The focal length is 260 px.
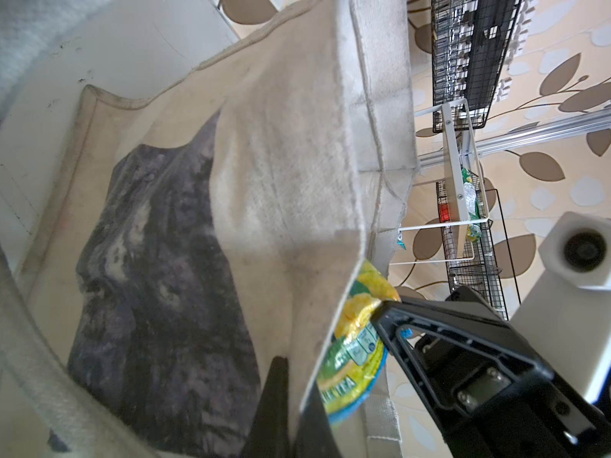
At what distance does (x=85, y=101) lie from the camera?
0.245m

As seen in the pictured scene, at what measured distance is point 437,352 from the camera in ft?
0.603

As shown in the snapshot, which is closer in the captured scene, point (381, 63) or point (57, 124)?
point (381, 63)

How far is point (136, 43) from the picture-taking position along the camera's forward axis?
0.998ft

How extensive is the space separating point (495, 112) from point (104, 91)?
883 millimetres

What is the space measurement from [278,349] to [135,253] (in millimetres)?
101

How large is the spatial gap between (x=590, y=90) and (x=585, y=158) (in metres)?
0.173

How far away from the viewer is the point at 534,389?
15.6 centimetres

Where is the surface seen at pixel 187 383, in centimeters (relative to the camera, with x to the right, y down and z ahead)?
(-6.2, 7.6, 13.1)

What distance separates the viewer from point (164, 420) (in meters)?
0.135

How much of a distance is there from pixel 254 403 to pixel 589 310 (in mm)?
190

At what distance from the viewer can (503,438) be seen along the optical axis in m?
0.156

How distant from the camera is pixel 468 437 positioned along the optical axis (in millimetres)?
162

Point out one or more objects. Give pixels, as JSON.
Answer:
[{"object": "green-and-yellow snack packet", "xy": [356, 348]}]

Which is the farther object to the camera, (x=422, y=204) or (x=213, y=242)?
(x=422, y=204)

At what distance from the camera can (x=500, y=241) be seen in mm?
758

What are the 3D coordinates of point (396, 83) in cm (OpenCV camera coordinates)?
(6.3, -9.5, 18.1)
